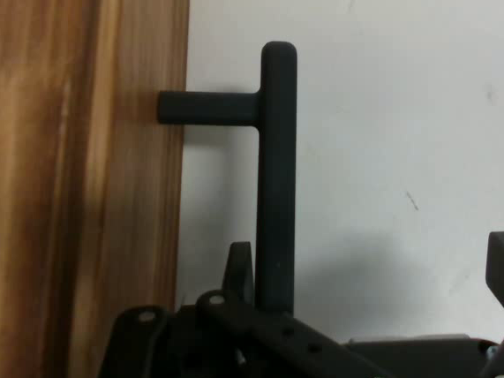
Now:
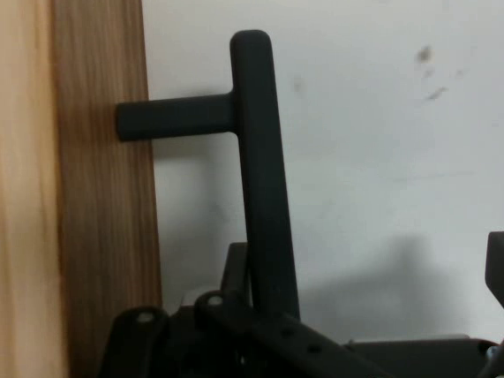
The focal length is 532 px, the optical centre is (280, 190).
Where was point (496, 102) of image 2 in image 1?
out of view
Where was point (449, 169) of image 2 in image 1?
out of view
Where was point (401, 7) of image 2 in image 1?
out of view
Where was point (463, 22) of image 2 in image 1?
out of view
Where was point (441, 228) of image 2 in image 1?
out of view
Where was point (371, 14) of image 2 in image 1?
out of view
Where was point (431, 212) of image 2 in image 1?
out of view
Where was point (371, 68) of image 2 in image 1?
out of view
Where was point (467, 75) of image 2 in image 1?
out of view
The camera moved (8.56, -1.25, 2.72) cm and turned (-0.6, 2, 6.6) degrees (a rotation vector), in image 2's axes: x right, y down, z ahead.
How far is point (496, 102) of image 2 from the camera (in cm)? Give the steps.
In image 1: out of view, so can't triangulate
Depth ≈ 23.7 cm
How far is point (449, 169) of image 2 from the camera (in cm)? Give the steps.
In image 1: out of view, so can't triangulate
Depth ≈ 23.3 cm
